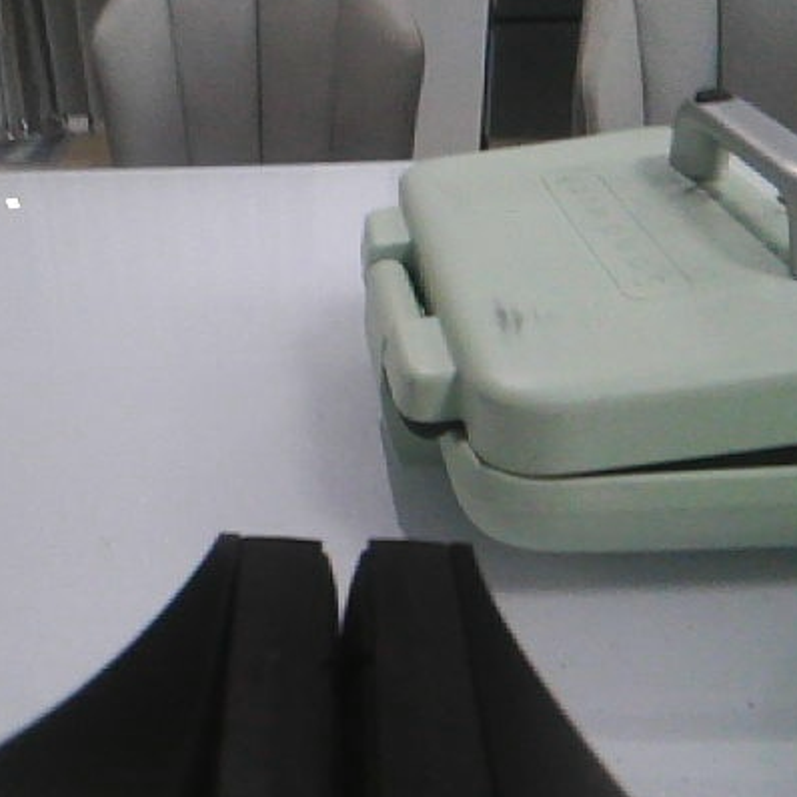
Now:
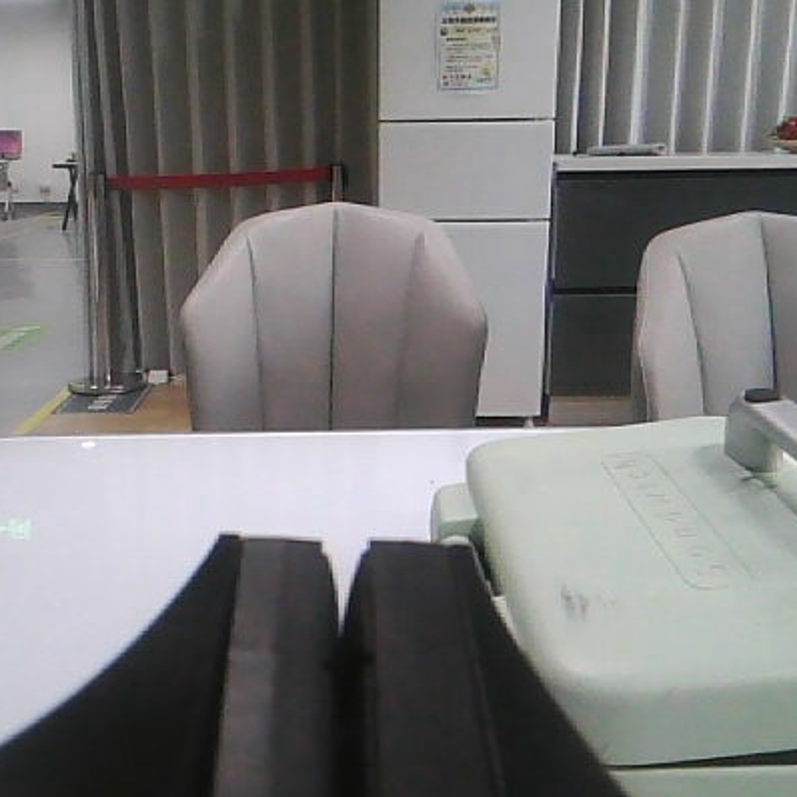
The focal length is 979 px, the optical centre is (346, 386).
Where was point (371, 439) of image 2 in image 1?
[301, 173]
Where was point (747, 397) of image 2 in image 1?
[698, 98]
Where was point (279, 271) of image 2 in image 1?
out of view
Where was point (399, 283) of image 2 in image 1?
[328, 2]
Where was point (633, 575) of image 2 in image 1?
[570, 290]
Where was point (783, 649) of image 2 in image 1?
[720, 355]
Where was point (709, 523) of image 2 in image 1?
[650, 235]
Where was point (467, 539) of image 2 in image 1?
[399, 264]
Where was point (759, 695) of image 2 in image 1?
[692, 401]
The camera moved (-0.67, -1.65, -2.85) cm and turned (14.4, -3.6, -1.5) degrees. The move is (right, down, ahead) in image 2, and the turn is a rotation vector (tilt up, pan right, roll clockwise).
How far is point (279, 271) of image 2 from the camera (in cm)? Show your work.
Match in image 1: out of view, so can't triangulate
Depth ~ 163.9 cm
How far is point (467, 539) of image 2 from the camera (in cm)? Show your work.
Match in image 1: (399, 264)
Lens distortion: small
Without the rotation = (399, 264) rotated by (-14.4, 3.6, 1.5) degrees = (461, 514)
Shift in y = 514 - 539 = -25 px
Pixels from centre = 514 - 386 = 128 px
Depth = (focal length * move down - pixels from centre * move ahead) / shift = (979 * (-1.65) - 128 * (-2.85)) / (-25) = (-1615.35 - (-364.8)) / (-25) = -1250.55 / (-25) = 50.0 cm
